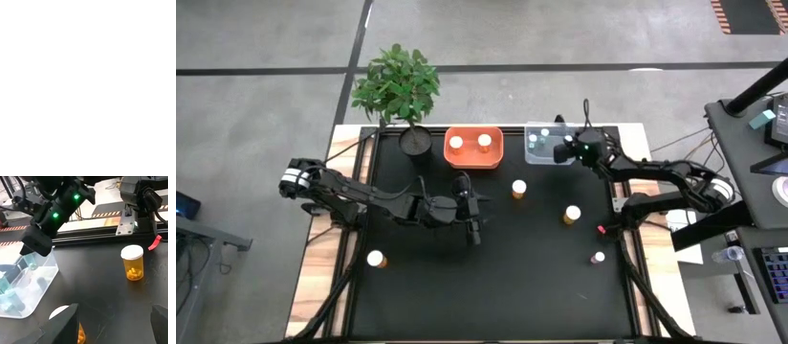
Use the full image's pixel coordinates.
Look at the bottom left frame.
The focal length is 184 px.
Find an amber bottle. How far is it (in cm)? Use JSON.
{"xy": [131, 263], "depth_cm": 37.6}
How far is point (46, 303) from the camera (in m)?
0.413
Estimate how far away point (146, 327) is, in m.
0.314
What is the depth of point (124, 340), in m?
0.306
